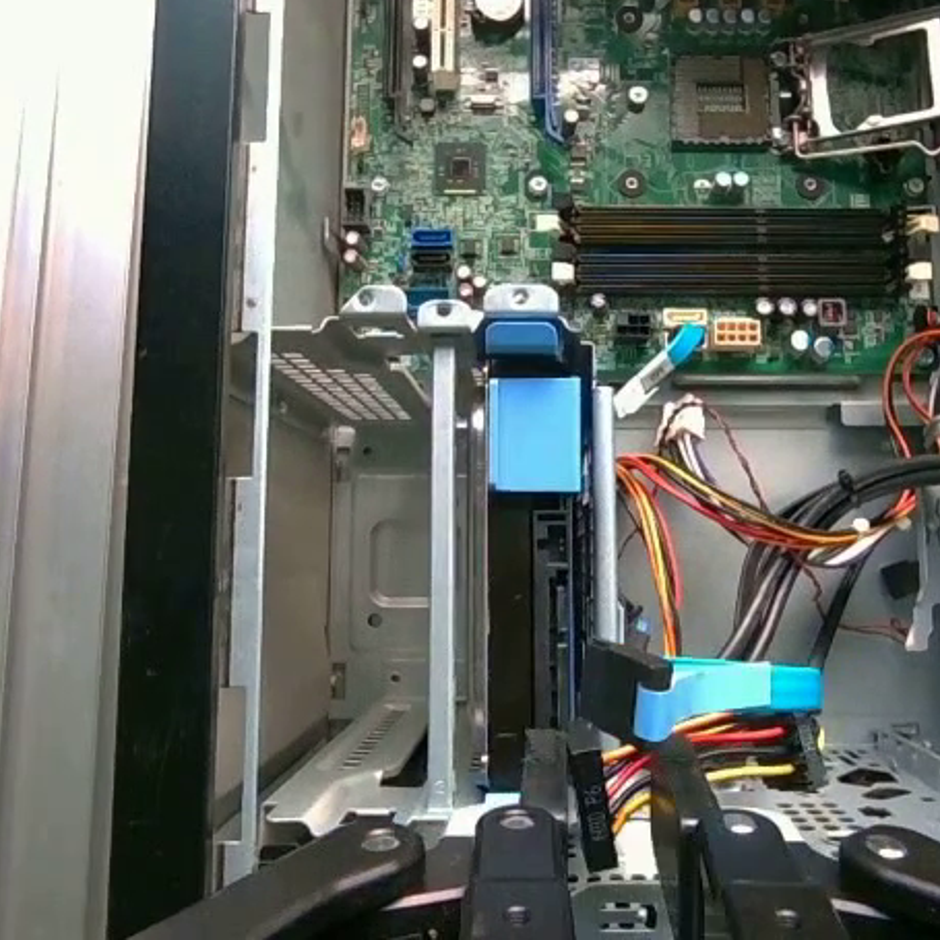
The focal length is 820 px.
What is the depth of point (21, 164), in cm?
36.0
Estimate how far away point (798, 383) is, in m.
0.34
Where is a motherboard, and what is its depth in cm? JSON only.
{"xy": [573, 114], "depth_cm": 33.3}
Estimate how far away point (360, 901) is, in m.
0.10
